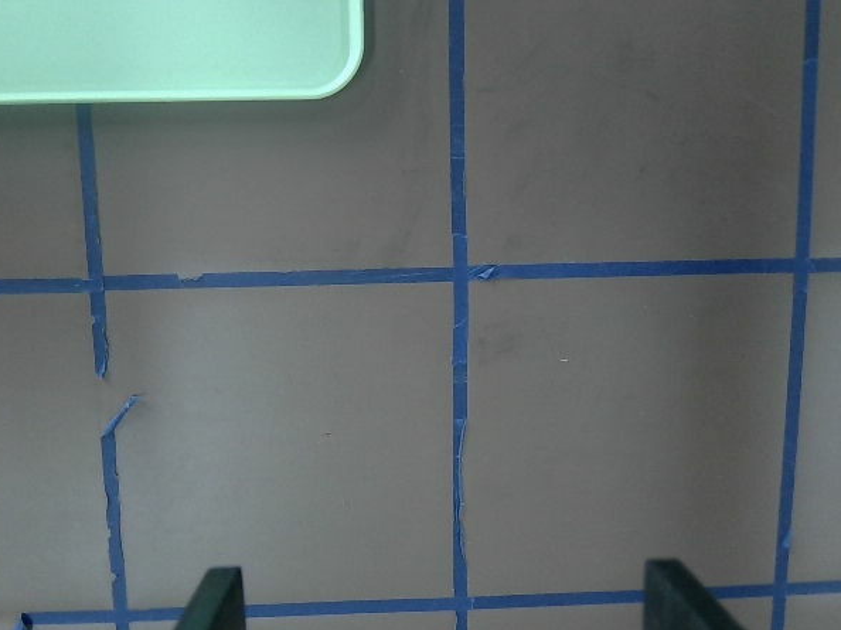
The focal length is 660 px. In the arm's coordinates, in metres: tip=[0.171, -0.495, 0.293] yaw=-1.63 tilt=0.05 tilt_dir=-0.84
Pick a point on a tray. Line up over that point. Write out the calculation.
Tray: pixel (2, 50)
Where the gripper would land: (396, 397)
Gap right in the picture ≈ -0.244 m
Gap up in the picture ≈ 0.230 m
Picture right, in the arm's axes = (cos(yaw), sin(yaw)) = (cos(-1.63), sin(-1.63)) = (-0.059, -0.998)
Picture up, in the arm's axes = (-sin(yaw), cos(yaw)) = (0.998, -0.059)
Move = gap right * picture right + gap up * picture up = -0.244 * (-0.059, -0.998) + 0.230 * (0.998, -0.059) = (0.244, 0.230) m
Goal = tip + move = (0.171, -0.495) + (0.244, 0.230) = (0.415, -0.265) m
Distance to move = sqrt(0.244^2 + 0.230^2) = 0.335 m
Already lined up (within 0.02 m)? 0.335 >= 0.02, so no
